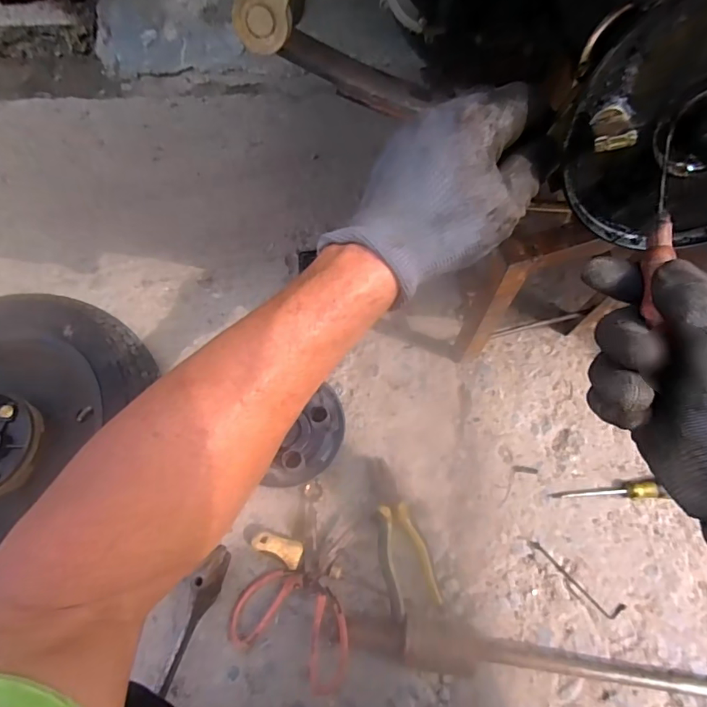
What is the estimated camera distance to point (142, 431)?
0.23 m

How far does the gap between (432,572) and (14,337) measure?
64.5 cm

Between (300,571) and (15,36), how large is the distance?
1.33 m

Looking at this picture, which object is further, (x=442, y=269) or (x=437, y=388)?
(x=437, y=388)

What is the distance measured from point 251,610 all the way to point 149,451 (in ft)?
1.48

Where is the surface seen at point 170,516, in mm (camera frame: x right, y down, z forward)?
(-86, 77, 219)

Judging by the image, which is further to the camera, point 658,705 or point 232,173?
point 232,173

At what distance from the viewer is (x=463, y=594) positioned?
57.4 cm

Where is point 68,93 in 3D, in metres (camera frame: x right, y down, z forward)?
(-0.598, -0.545, 0.974)

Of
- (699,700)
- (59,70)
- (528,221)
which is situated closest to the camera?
(528,221)

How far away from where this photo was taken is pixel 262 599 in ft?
1.91

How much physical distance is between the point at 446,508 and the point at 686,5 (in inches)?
21.45

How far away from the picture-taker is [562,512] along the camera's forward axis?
0.60 meters

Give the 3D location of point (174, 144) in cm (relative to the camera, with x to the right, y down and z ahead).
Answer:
(-34.0, -39.7, 88.4)

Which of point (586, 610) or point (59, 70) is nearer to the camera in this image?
point (586, 610)

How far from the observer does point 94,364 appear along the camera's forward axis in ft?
2.01

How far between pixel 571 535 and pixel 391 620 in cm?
25.4

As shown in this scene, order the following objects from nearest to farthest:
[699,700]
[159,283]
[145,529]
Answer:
[145,529]
[699,700]
[159,283]

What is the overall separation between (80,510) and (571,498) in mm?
582

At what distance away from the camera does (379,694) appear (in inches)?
20.99

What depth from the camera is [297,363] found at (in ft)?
0.79

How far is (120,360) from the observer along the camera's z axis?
629mm

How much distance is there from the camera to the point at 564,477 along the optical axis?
2.036 ft
